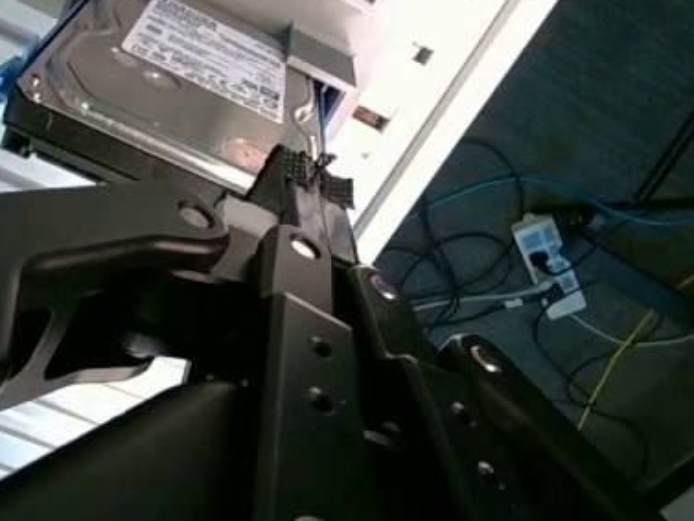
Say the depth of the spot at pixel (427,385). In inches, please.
3.9 in
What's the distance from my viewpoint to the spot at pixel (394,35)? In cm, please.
34.2 cm
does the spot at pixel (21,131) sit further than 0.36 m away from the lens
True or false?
false
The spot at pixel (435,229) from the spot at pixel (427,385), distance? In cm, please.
129.2 cm
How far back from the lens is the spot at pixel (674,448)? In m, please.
1.697 m
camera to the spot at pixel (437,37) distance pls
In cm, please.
35.0 cm
